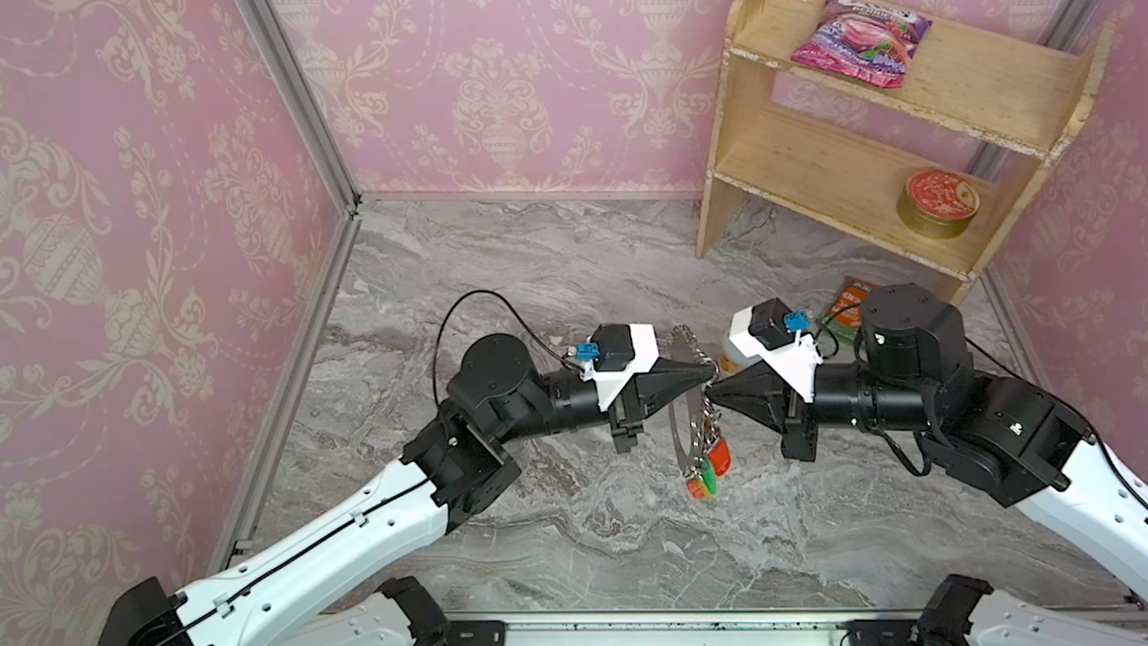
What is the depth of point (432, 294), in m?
1.095
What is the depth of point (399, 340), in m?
1.035
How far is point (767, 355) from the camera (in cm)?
53.2
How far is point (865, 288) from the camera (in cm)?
107.8
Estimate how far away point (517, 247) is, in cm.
116.0
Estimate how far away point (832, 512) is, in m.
0.854
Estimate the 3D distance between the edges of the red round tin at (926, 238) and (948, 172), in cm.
10.3
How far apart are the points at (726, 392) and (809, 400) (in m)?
0.080
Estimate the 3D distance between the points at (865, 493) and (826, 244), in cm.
45.3
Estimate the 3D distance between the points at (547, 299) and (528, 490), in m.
0.319
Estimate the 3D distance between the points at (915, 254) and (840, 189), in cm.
14.9
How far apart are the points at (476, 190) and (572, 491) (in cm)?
63.5
